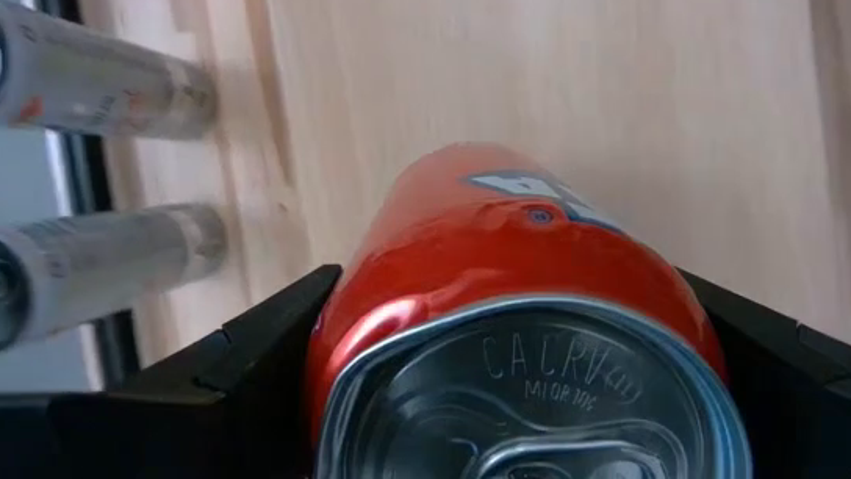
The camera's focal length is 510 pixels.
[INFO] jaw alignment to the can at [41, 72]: left: 8 in, then up: 1 in
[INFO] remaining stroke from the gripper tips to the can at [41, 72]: 5 in
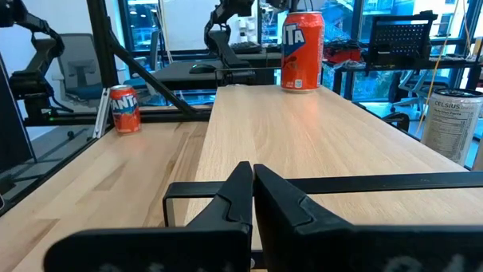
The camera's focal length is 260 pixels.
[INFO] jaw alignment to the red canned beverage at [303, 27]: right: 4 in, then up: 2 in
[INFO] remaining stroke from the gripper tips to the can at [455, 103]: 9 in
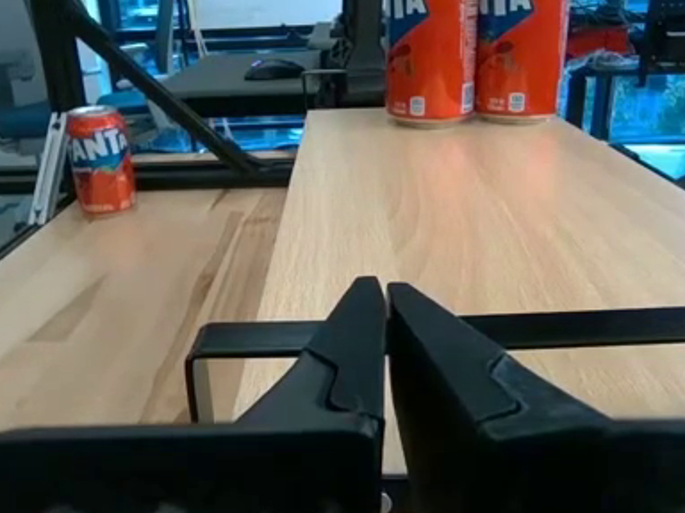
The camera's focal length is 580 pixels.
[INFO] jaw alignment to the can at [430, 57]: right: 2 in, then up: 0 in
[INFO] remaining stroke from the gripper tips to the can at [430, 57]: 13 in
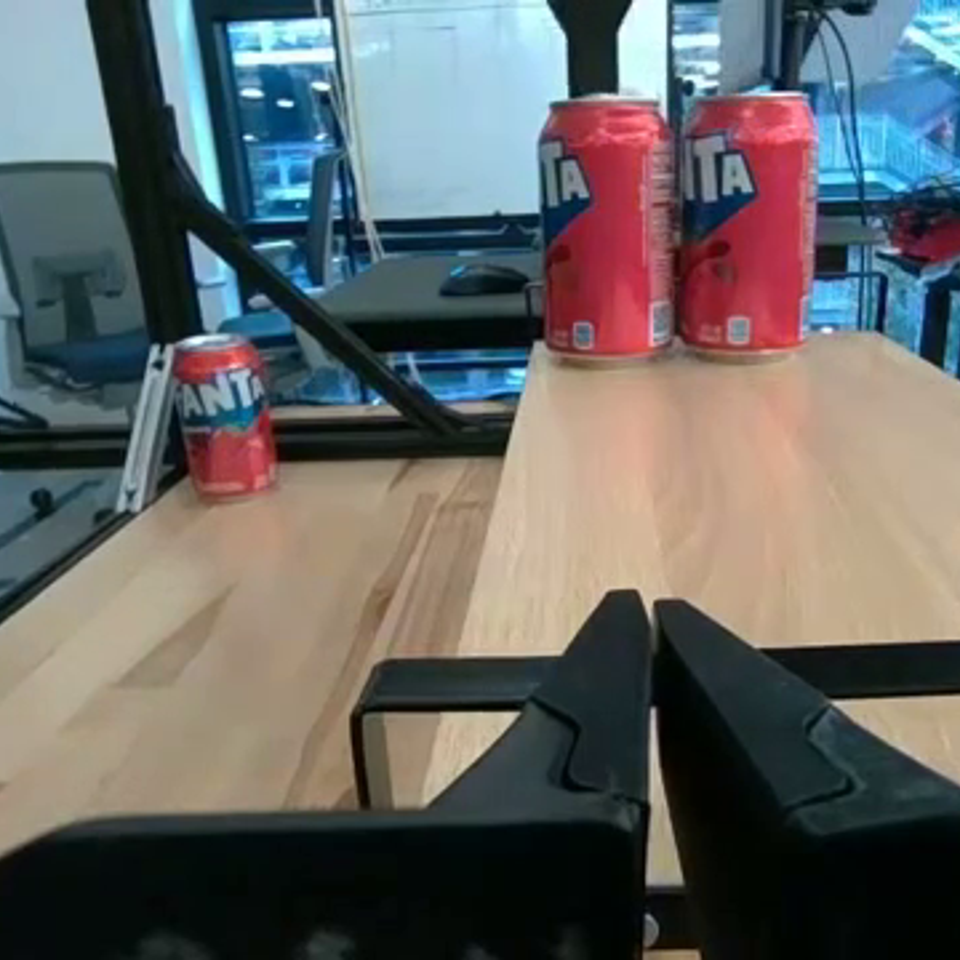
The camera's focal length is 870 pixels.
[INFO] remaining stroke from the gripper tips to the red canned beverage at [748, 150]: 13 in
